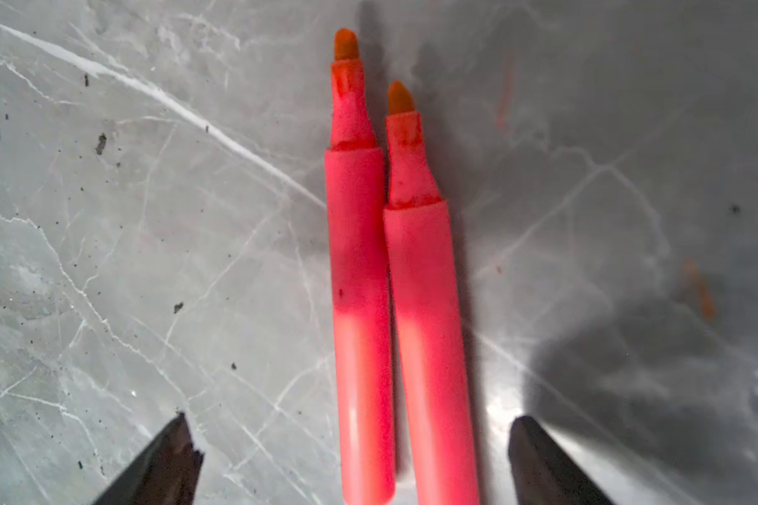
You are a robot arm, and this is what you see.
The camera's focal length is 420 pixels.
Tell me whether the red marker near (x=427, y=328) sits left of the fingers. no
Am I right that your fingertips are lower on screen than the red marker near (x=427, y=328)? Yes.
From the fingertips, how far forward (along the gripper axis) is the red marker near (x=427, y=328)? Projected onto the approach axis, the distance from the fingertips to the red marker near (x=427, y=328) comes to 1.2 cm.
